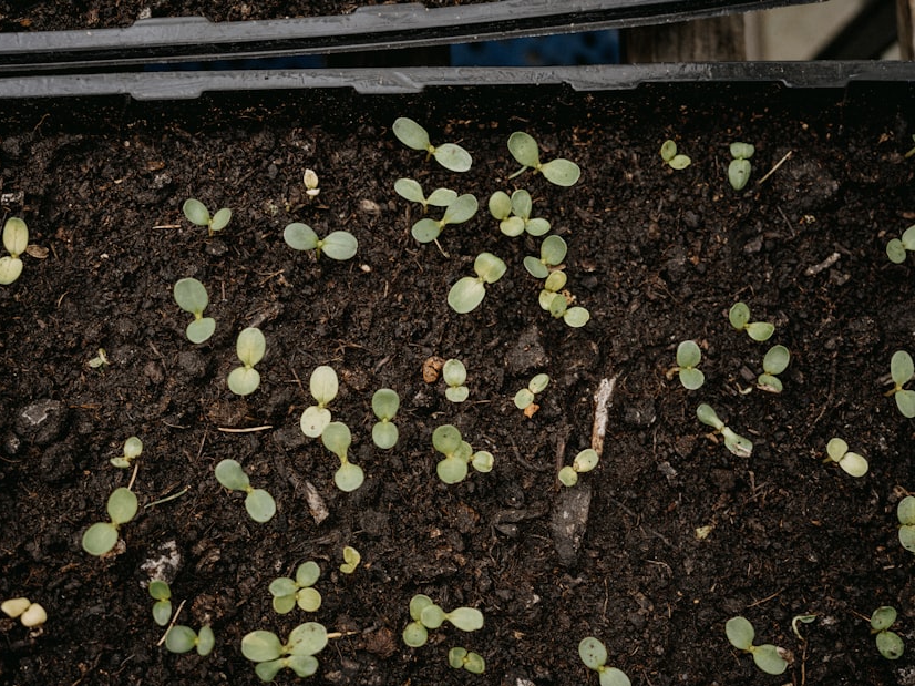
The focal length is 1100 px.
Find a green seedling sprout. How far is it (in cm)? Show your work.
Location: (286, 651)
Endpoints: (245, 656), (326, 644)
Apparent size = √((326 - 245)² + (656 - 644)²) = 82 px
True size ≈ 2.8 cm
Depth = focal length × true size / apparent size = 1100 × 2.8 / 82 = 37.6 cm
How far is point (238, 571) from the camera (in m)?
0.393
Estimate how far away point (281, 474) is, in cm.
39.5
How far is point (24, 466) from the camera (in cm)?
39.0
